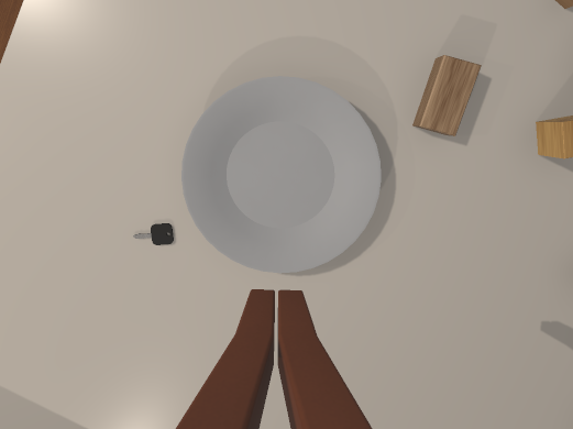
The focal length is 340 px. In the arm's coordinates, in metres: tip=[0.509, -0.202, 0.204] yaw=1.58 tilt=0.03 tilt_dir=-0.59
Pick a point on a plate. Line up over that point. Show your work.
Plate: pixel (281, 174)
Spot straight below the gripper: (282, 173)
Error right in the picture: about -0.001 m
Error up in the picture: about -0.001 m
Picture right, in the arm's axes = (cos(yaw), sin(yaw)) = (cos(1.58), sin(1.58)) = (-0.009, 1.000)
Picture up, in the arm's axes = (-sin(yaw), cos(yaw)) = (-1.000, -0.009)
Move = error right * picture right + error up * picture up = -0.001 * (-0.009, 1.000) + (-0.001) * (-1.000, -0.009) = (0.001, -0.001) m
New position = tip + move = (0.509, -0.202) + (0.001, -0.001) = (0.510, -0.203) m
Length of the move = sqrt(0.001^2 + (-0.001)^2) = 0.001 m
Already lined up (within 0.02 m)? 0.001 < 0.02, so yes
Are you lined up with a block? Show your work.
Block: pixel (447, 95)
Spot straight below the gripper: (282, 173)
Error right in the picture: about 0.155 m
Error up in the picture: about 0.081 m
Picture right, in the arm's axes = (cos(yaw), sin(yaw)) = (cos(1.58), sin(1.58)) = (-0.009, 1.000)
Picture up, in the arm's axes = (-sin(yaw), cos(yaw)) = (-1.000, -0.009)
Move = error right * picture right + error up * picture up = 0.155 * (-0.009, 1.000) + 0.081 * (-1.000, -0.009) = (-0.082, 0.154) m
New position = tip + move = (0.509, -0.202) + (-0.082, 0.154) = (0.427, -0.048) m
Length of the move = sqrt((-0.082)^2 + 0.154^2) = 0.174 m
Lined up (within 0.02 m)? 0.174 >= 0.02, so no
